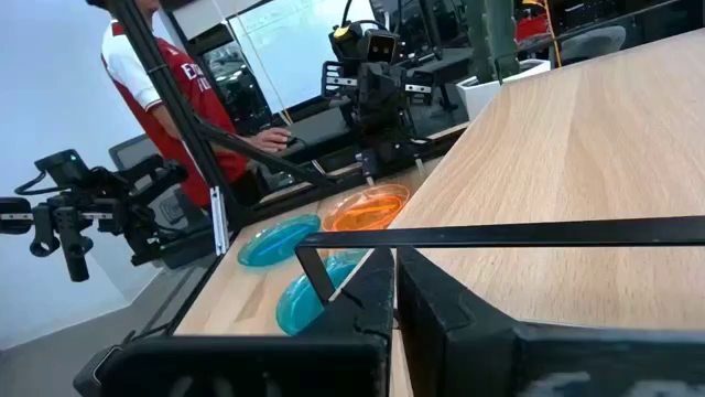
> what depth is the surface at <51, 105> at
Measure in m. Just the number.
2.387
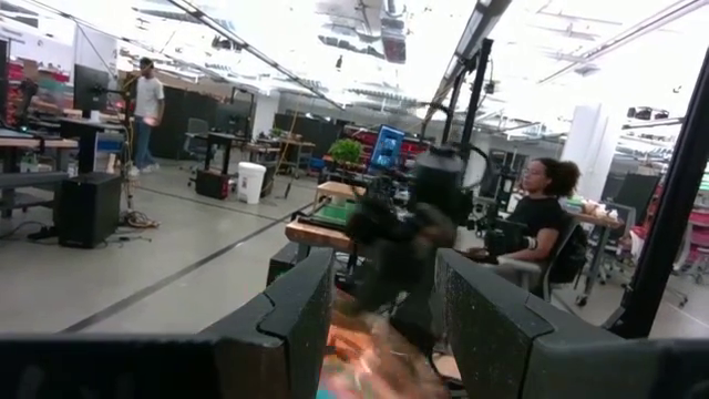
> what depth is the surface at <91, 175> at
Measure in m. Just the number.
3.035
